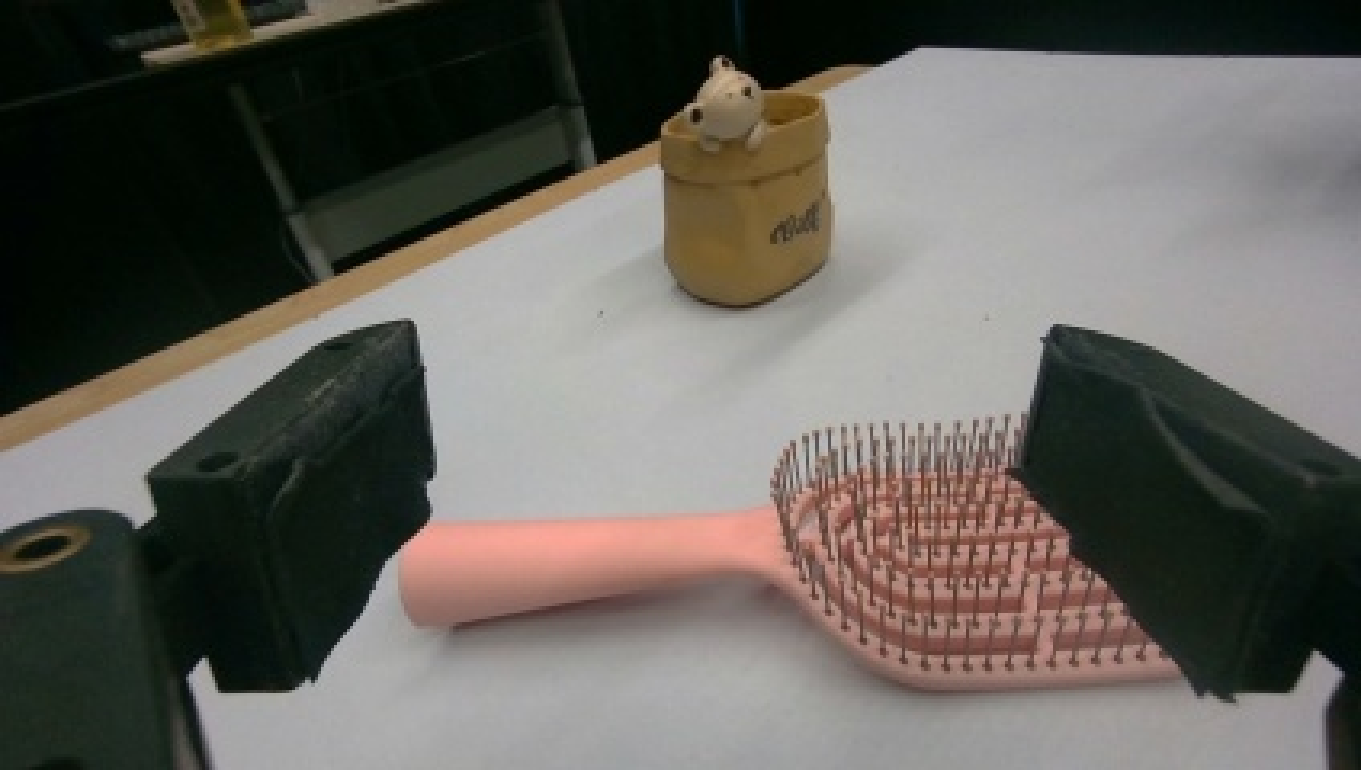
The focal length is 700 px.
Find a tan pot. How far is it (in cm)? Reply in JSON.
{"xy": [746, 200], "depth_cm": 29.7}
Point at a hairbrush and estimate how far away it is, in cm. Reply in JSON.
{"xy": [836, 563], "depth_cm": 18.1}
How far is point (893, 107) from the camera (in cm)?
54.9
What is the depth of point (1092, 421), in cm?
8.0
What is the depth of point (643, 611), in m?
0.197
